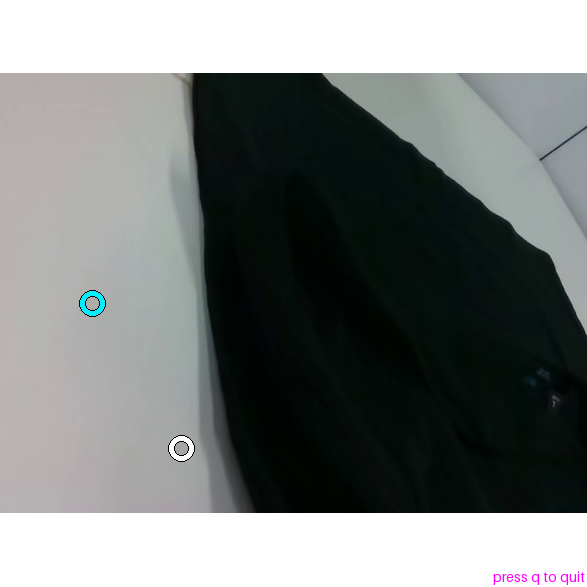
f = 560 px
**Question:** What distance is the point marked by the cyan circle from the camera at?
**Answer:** about 0.184 m

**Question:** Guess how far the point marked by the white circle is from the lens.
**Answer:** about 0.179 m

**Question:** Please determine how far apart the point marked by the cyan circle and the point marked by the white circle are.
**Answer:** about 0.055 m

